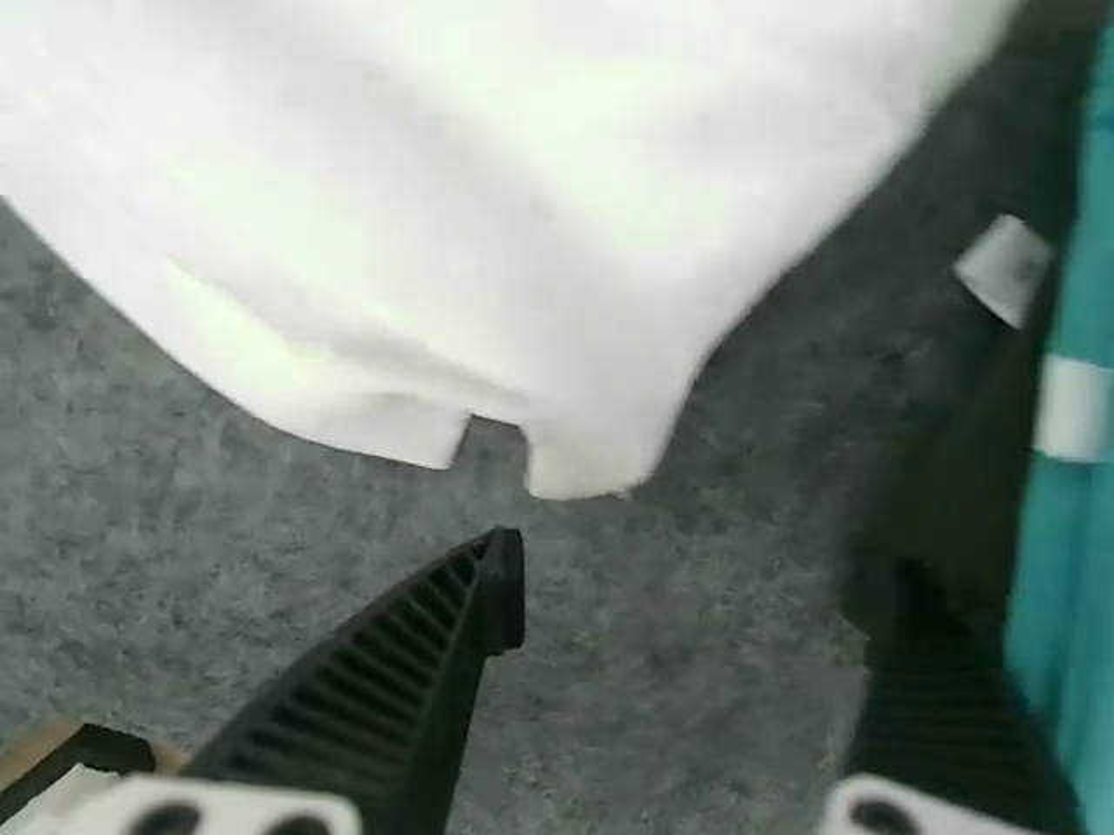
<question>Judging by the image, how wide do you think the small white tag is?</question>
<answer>1.5 centimeters.</answer>
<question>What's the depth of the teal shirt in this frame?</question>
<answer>11.7 centimeters.</answer>
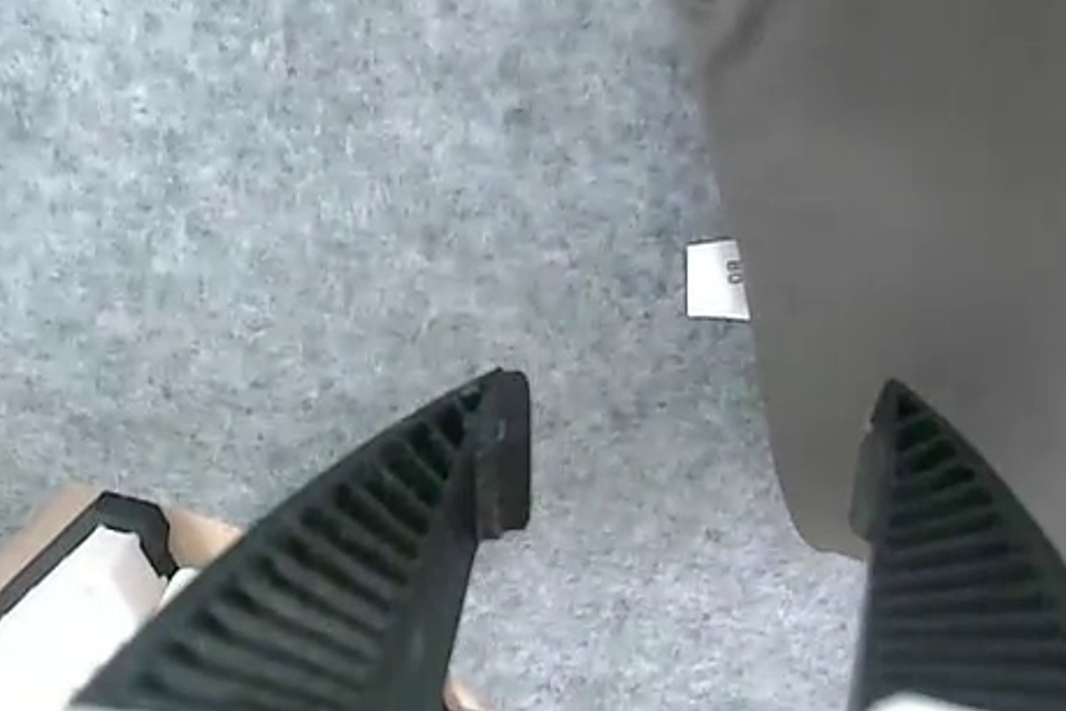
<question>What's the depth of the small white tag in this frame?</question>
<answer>19.6 centimeters.</answer>
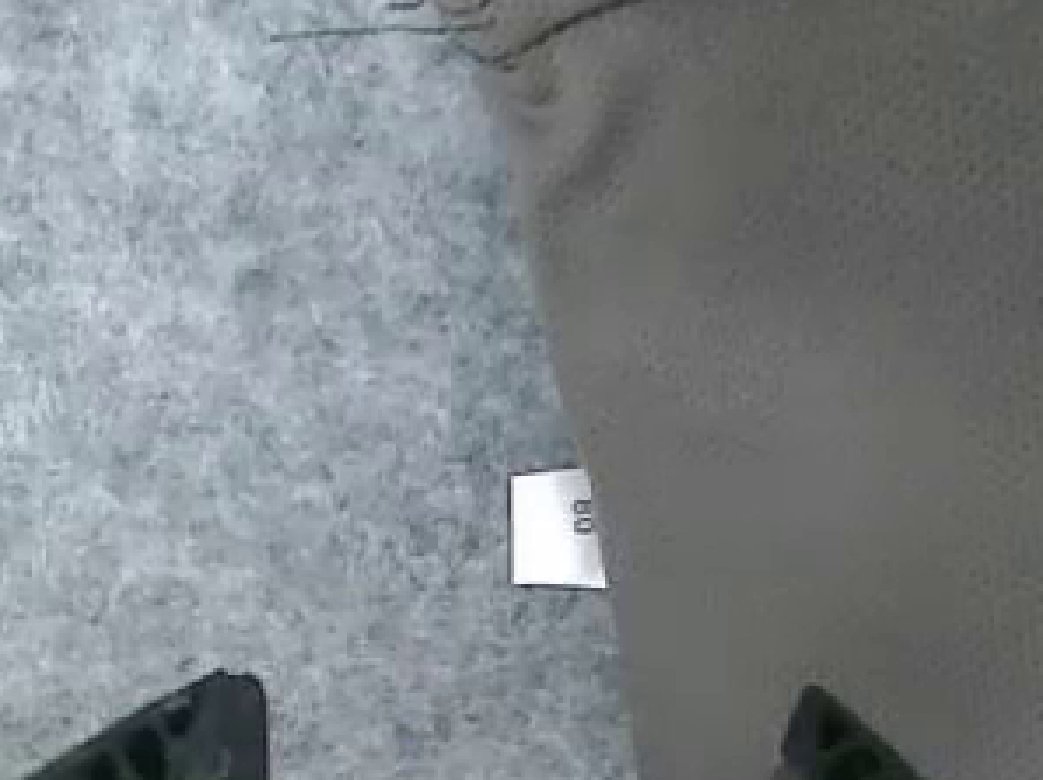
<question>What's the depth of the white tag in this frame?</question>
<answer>19.5 centimeters.</answer>
